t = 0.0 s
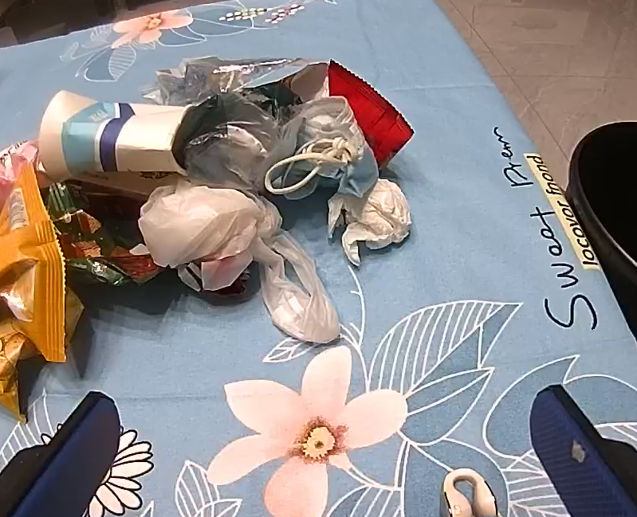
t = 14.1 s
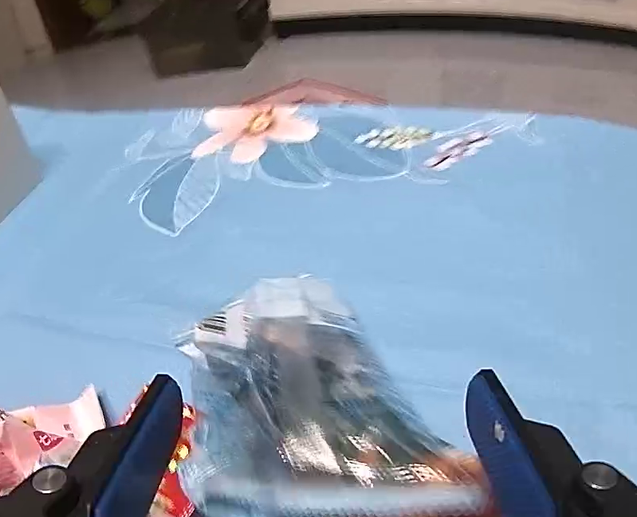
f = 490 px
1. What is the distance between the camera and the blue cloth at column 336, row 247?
0.287m
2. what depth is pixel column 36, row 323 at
0.280m
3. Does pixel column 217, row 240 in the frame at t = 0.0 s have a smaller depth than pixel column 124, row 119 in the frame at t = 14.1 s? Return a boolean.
True
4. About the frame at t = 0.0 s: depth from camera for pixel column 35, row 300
0.198m
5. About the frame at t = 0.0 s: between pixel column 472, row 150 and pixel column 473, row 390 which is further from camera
Pixel column 472, row 150
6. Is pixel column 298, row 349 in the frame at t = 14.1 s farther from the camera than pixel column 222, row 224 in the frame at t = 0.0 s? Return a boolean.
False
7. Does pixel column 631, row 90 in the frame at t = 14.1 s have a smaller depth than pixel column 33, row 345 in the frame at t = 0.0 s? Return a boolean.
False
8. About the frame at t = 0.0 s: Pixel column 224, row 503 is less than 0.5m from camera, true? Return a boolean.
True
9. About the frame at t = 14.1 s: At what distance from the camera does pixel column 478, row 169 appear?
0.318m
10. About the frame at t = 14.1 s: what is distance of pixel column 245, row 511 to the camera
0.151m
